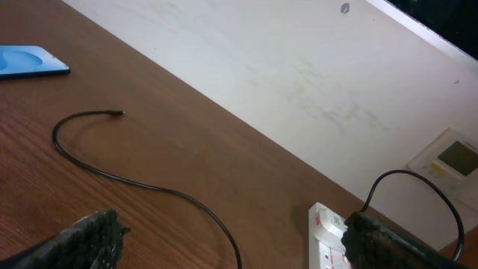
<question>Is the phone at pixel (x=27, y=62) on the gripper's right or left side?</question>
<answer>left</answer>
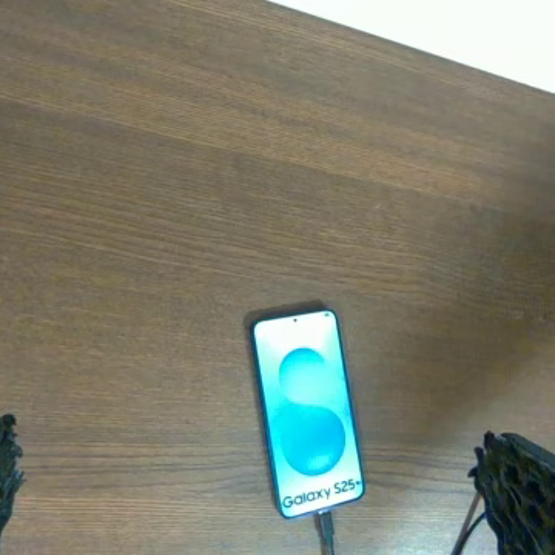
<question>Is the phone at pixel (x=310, y=426) on the gripper's right or left side?</question>
<answer>right</answer>
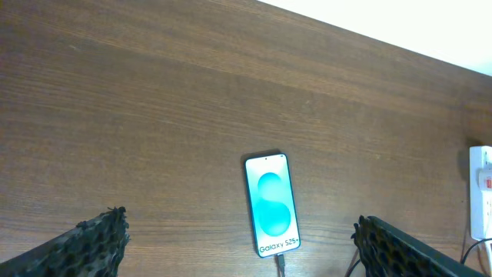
<question>Is the phone at pixel (x=274, y=218) on the gripper's right or left side?</question>
<answer>right</answer>
